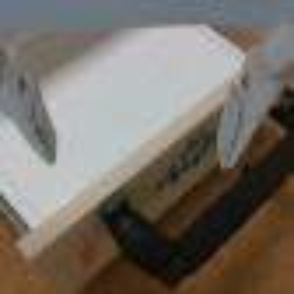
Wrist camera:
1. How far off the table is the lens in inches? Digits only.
16.8
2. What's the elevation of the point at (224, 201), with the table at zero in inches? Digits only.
6.2
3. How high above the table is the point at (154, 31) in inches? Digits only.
4.4
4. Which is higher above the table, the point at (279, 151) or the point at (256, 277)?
point at (279, 151)
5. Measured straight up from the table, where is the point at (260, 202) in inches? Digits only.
6.0
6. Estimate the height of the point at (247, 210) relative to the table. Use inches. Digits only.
6.2
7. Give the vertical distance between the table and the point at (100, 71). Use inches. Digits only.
4.4
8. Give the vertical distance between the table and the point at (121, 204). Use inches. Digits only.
6.8
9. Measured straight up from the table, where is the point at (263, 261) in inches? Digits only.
0.0
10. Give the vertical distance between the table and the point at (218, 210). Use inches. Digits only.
6.3
